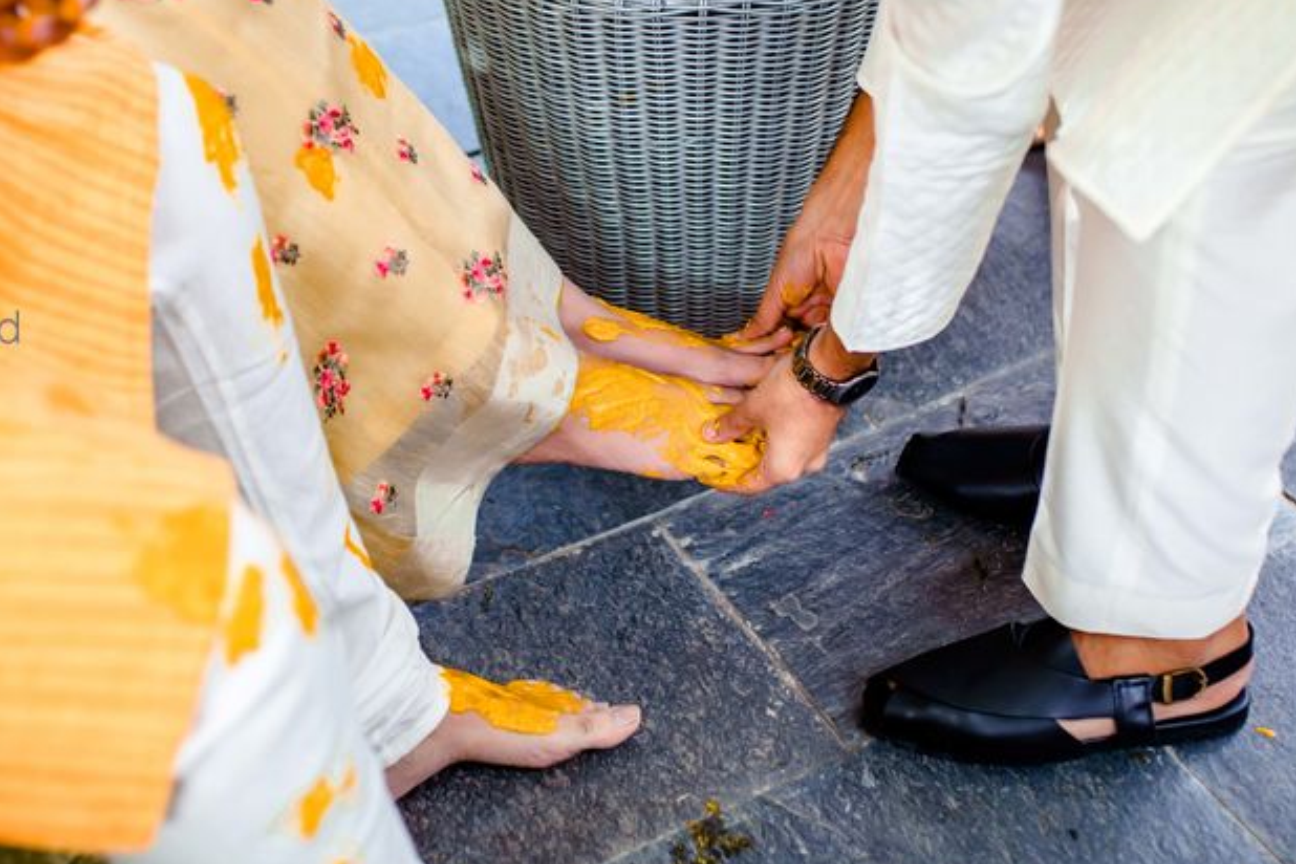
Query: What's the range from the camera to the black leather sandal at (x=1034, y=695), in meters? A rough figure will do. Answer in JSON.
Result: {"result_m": 1.19}
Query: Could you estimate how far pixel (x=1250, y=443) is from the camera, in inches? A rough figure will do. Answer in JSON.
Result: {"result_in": 41}
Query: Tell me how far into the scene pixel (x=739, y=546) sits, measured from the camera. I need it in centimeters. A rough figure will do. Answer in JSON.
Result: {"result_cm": 138}
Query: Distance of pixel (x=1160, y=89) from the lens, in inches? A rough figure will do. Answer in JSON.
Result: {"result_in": 38}
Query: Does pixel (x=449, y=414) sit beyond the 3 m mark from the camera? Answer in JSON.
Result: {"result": false}
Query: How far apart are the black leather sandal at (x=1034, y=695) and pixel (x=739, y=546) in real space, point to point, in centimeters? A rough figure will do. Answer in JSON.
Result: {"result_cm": 29}
